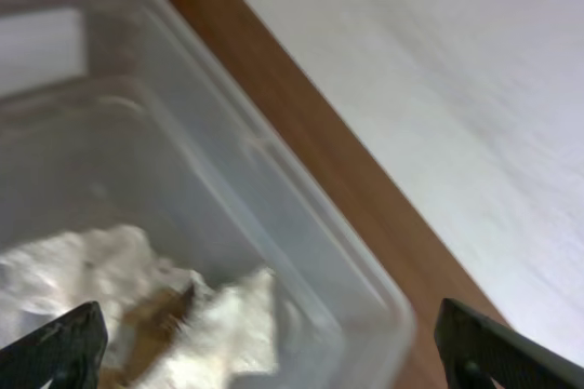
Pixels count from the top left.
**Tell me how much farther the gripper must advance to line up with the brownish wrapper at (x=160, y=311). Roughly is fine.**
12 centimeters.

**Where's the brownish wrapper at (x=160, y=311) relative to the claw, left or right?**
Left.

